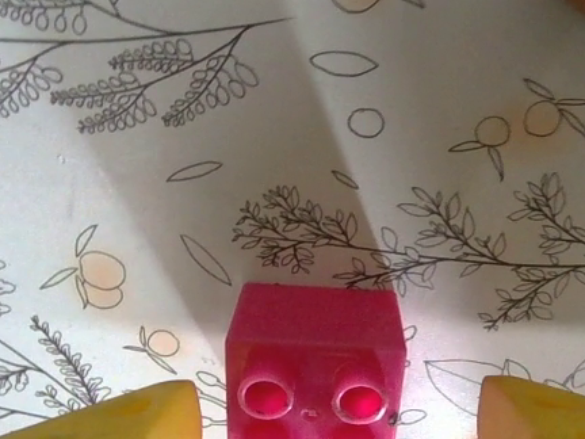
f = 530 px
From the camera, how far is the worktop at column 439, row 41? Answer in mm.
87

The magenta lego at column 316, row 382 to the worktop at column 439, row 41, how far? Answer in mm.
62

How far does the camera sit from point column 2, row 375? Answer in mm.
123

